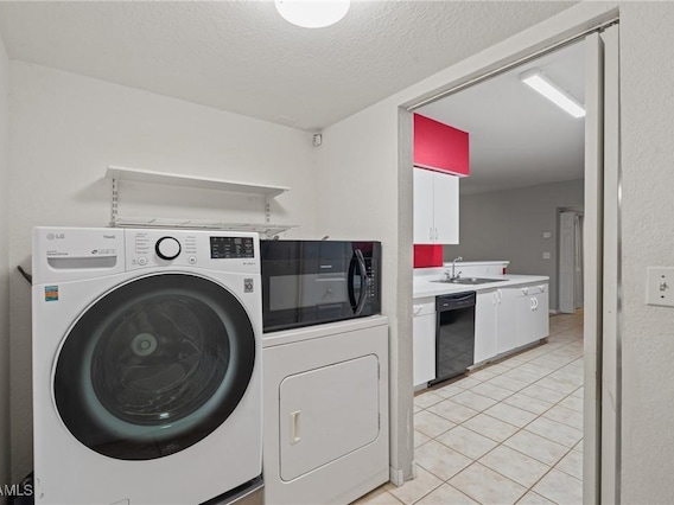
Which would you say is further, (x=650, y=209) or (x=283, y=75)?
(x=283, y=75)

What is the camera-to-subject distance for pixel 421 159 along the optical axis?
117 inches

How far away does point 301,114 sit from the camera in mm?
2176

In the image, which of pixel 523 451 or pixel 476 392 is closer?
pixel 523 451

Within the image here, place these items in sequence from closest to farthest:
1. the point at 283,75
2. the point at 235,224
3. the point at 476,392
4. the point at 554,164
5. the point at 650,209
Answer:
the point at 650,209 < the point at 283,75 < the point at 235,224 < the point at 476,392 < the point at 554,164

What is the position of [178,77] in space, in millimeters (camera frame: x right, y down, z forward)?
(-787, -868, 1714)

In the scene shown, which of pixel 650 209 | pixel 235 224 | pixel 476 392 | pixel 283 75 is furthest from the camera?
pixel 476 392

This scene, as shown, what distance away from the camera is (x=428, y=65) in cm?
163

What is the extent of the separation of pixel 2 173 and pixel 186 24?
986 mm

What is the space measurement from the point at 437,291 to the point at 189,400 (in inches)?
91.9

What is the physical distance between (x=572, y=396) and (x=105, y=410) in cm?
337

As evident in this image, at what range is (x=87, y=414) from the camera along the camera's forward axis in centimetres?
104

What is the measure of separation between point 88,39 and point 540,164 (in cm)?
509

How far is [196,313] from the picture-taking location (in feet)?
4.05

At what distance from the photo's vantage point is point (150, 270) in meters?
1.14

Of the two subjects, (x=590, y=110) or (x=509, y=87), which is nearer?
(x=590, y=110)

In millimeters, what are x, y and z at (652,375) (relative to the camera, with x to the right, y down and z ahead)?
(958, 374, 1077)

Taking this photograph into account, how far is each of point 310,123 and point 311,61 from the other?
0.76 metres

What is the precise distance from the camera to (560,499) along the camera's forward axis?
68.8 inches

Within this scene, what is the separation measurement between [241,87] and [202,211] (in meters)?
0.74

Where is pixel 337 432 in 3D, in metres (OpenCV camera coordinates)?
(0.00, 0.86, 1.67)

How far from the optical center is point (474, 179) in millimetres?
5929

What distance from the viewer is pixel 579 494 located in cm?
177
